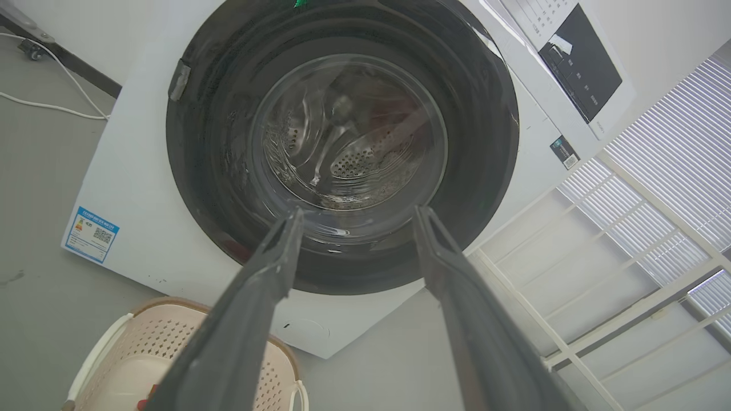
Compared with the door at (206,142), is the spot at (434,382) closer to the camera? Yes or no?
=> no
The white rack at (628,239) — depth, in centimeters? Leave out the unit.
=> 151
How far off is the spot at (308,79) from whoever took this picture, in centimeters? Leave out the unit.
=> 40
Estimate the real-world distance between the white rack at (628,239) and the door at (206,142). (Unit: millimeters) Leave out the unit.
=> 2056
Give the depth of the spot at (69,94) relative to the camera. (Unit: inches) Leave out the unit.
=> 31
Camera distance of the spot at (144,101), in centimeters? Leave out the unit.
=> 38
